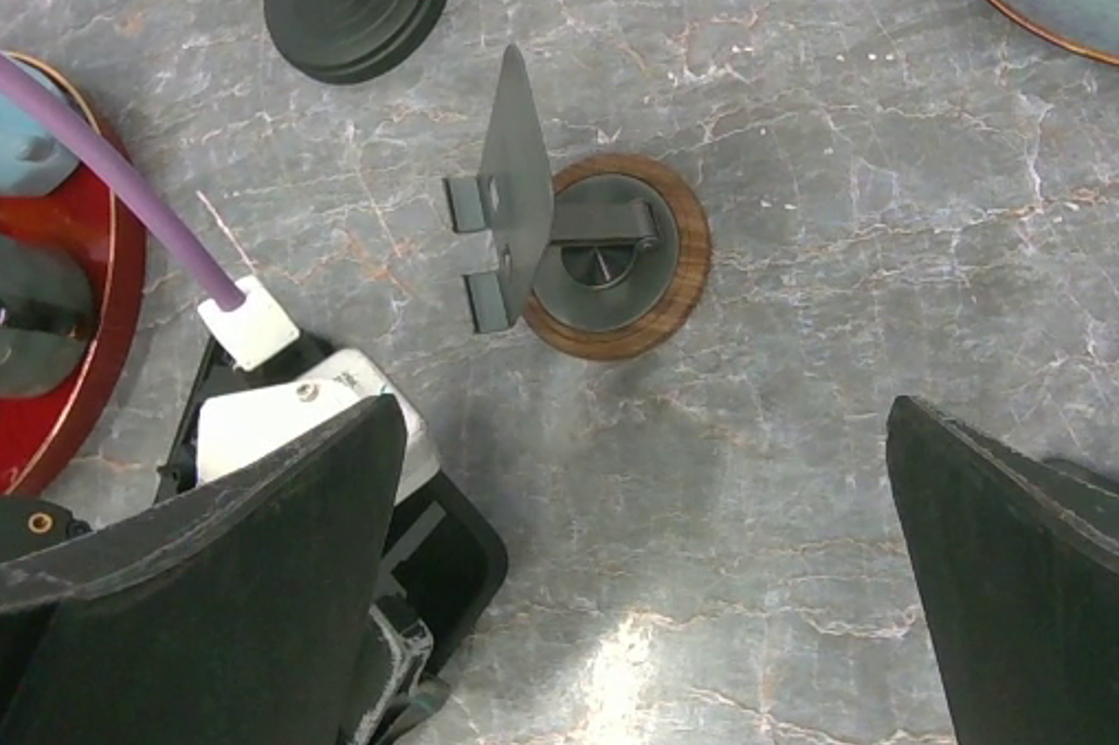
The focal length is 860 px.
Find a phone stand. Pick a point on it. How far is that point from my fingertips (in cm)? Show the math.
Where the fingertips would meet: pixel (642, 418), depth ~ 14.9 cm
Phone stand: pixel (605, 240), depth ~ 34.8 cm
Forward = object depth - fingertip depth = 34.8 - 14.9 = 19.9 cm
Right of the fingertips ~ -1.7 cm
Down from the fingertips ~ -4.4 cm
Distance = sqrt(forward**2 + right**2 + down**2) = sqrt(19.9**2 + (-1.7)**2 + (-4.4)**2) = 20.5 cm
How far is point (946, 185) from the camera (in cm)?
34.4
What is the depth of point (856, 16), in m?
0.37
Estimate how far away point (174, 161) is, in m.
0.48
